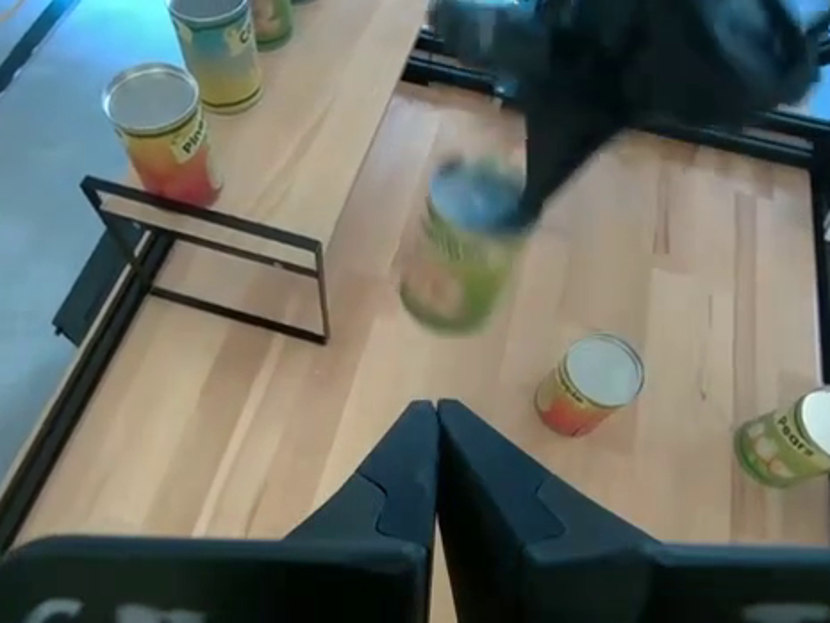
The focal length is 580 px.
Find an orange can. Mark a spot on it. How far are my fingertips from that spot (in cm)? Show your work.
Where the fingertips would meet: pixel (429, 425), depth ≈ 11.0 cm
Orange can: pixel (591, 386), depth ≈ 48.6 cm
Ahead = object depth - fingertip depth = 48.6 - 11.0 = 37.6 cm
Right of the fingertips ≈ 17.2 cm
Down from the fingertips ≈ 3.4 cm
Distance = √(ahead² + right² + down²) = √(37.6² + 17.2² + 3.4²) = 41.5 cm
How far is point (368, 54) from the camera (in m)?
0.59
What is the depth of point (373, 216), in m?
0.67
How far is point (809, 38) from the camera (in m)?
0.22
